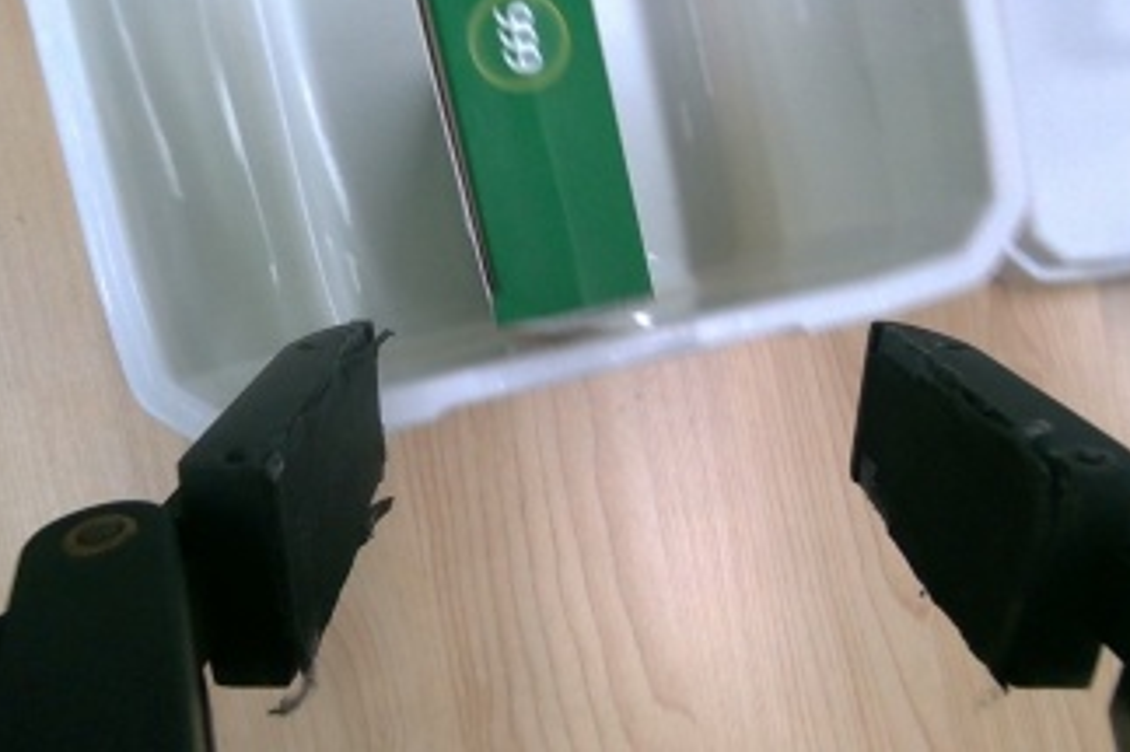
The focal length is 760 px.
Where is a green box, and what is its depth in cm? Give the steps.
Pixel: (526, 106)
Opposite edges: (446, 125), (610, 91)
Apparent size = sqrt((610 - 446)**2 + (125 - 91)**2) = 167 px
Actual size ~ 2.7 cm
Distance = focal length * actual size / apparent size = 760 * 2.7 / 167 = 12.3 cm
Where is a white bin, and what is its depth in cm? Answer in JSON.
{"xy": [82, 176], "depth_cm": 13.5}
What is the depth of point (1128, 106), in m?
0.257
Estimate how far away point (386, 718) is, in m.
0.269
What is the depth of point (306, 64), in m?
0.260
